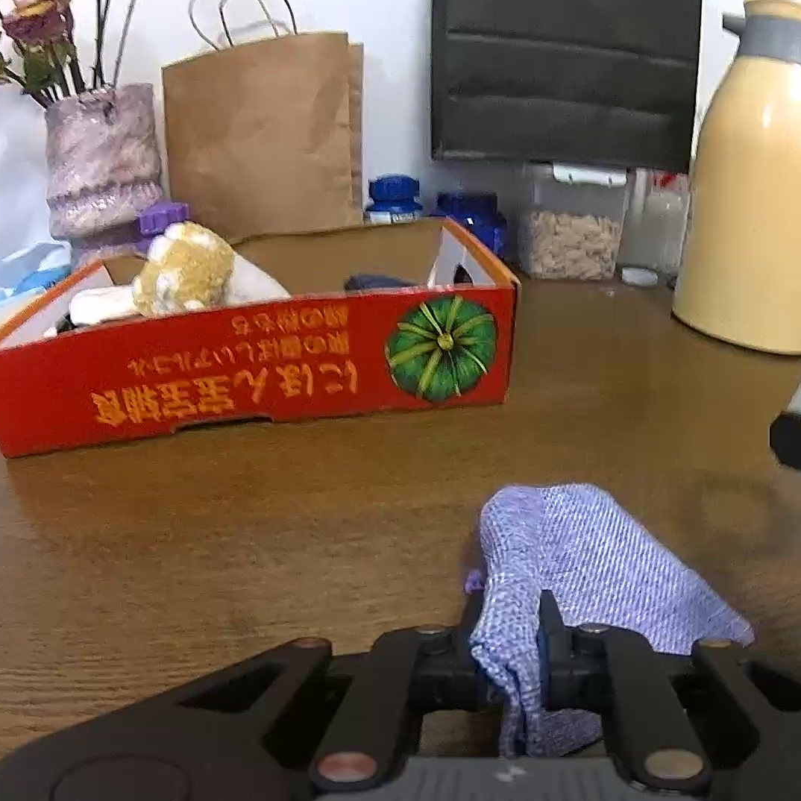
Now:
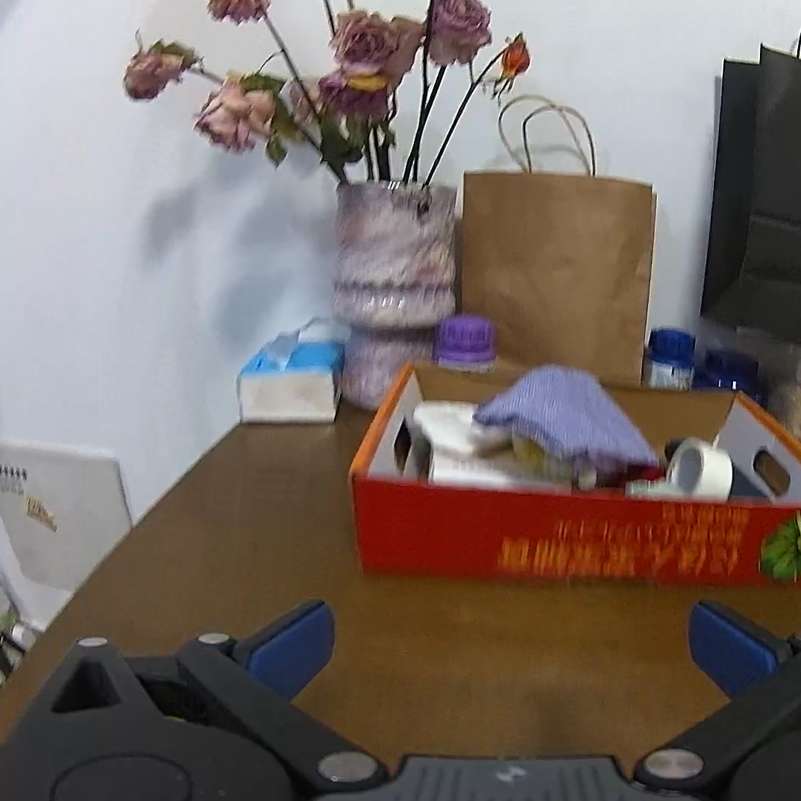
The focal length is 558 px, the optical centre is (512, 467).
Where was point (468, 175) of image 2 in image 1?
[165, 69]
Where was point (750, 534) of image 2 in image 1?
[360, 336]
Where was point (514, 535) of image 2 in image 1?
[98, 382]
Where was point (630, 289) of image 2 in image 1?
[331, 138]
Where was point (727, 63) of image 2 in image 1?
out of view
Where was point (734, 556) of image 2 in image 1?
[351, 368]
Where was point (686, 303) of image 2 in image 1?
[413, 150]
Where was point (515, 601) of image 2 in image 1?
[115, 457]
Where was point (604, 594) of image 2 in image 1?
[207, 436]
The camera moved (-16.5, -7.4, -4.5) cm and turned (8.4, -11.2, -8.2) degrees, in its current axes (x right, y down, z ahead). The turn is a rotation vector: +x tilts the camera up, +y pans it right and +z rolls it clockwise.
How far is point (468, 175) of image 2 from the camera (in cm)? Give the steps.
In image 1: (165, 69)
Lens distortion: too large to triangulate
Estimated depth ≈ 53.3 cm
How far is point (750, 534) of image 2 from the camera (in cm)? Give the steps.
In image 1: (360, 336)
Lens distortion: too large to triangulate
Estimated depth ≈ 32.8 cm
